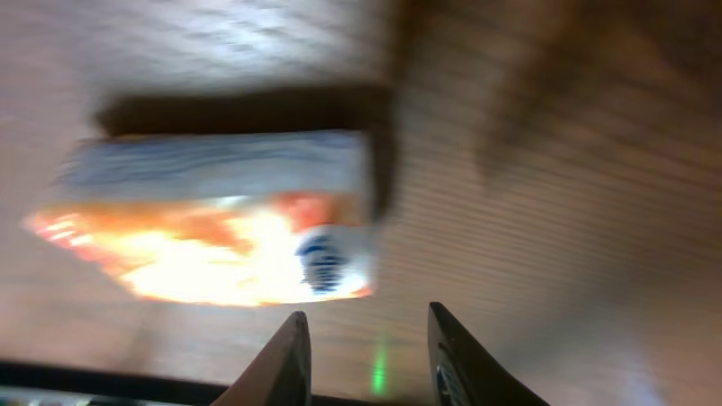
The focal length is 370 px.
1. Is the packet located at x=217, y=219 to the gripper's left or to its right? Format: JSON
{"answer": "left"}
